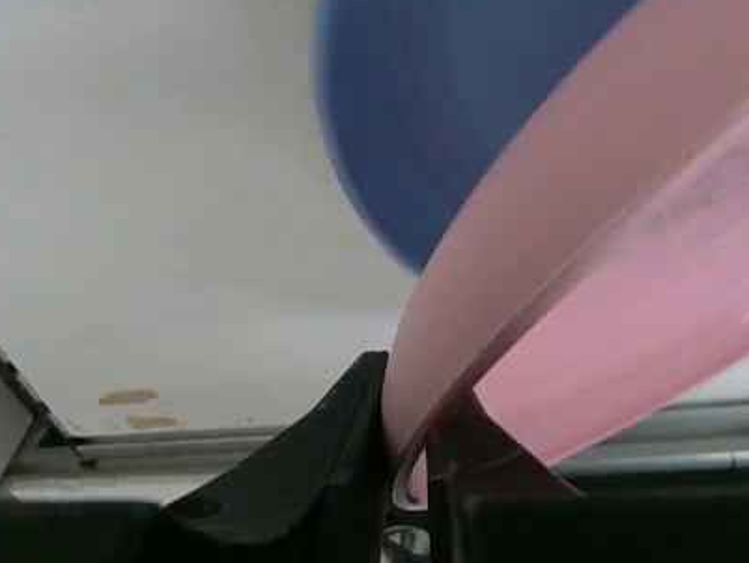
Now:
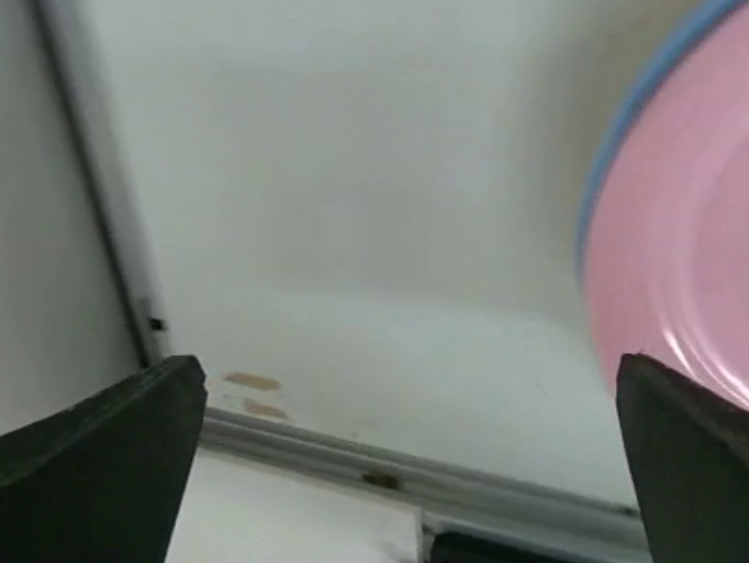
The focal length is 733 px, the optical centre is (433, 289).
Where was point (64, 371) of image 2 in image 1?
out of view
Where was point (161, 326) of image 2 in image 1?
[20, 369]
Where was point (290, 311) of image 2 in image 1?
[131, 316]
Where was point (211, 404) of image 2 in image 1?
[95, 433]
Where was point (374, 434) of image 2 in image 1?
[268, 414]
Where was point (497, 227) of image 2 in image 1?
[297, 166]
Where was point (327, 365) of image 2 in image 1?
[192, 360]
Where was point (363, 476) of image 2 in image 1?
hidden
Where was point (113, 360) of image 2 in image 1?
out of view
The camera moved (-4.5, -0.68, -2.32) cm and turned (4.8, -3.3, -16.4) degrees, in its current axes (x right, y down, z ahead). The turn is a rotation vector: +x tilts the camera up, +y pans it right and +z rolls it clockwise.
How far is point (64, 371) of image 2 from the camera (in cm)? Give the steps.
Match in image 1: out of view, so can't triangulate
Depth ~ 41.0 cm
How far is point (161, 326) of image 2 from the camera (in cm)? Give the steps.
Match in image 1: (20, 369)
Lens distortion: small
With the camera's turn undone = (20, 369) rotated by (-4.8, 3.3, 16.4) degrees = (57, 316)
Disparity in x = 57 - 161 = -104 px
Pixels from centre = 57 - 433 = -376 px
Depth = (focal length * move right - pixels from centre * move ahead) / disparity = (733 * (-4.5) - (-376) * (-2.32)) / (-104) = (-3298.5 - 872.32) / (-104) = -4170.82 / (-104) = 40.1 cm
